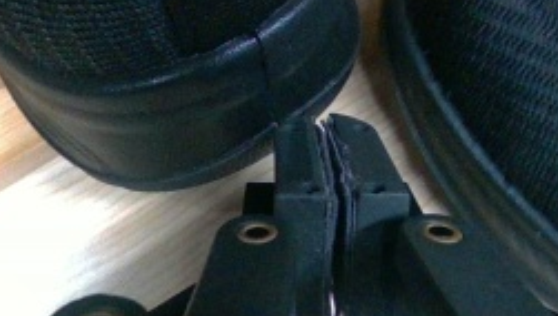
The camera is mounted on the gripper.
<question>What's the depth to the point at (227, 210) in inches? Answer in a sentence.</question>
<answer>The point at (227, 210) has a depth from the camera of 5.0 in.</answer>
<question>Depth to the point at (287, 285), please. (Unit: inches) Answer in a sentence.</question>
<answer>The distance from the camera to the point at (287, 285) comes out to 2.5 in.</answer>
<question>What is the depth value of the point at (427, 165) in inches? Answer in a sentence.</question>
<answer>Relative to the camera, the point at (427, 165) sits at a depth of 4.9 in.</answer>
